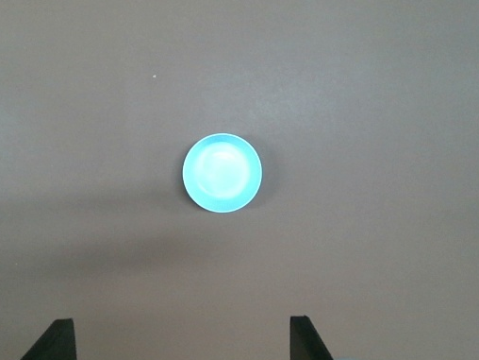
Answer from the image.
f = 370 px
the blue bowl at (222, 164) up/down from approach axis (gripper frame) (mm):
up 51
sideways offset of the blue bowl from fingertips (mm):
right 39
remaining gripper advance to the blue bowl (mm):
437
